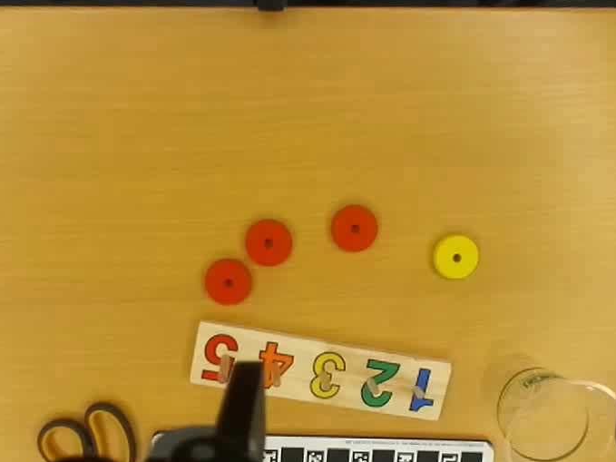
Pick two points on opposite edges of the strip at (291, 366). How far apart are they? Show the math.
True size: about 21.5 cm
Endpoints: (194, 351), (445, 392)
Size in the image = sqrt((445 - 194)^2 + (392 - 351)^2) = 254 px
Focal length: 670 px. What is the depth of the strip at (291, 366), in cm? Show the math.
Distance from the camera = focal length * true size / size in the image = 670 * 21.5 / 254 = 56.7 cm
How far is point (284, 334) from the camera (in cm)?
54.7
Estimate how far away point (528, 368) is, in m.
0.585
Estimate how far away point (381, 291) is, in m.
0.556
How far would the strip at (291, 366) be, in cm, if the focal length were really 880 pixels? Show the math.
Distance from the camera = focal length * true size / size in the image = 880 * 21.5 / 254 = 74.5 cm
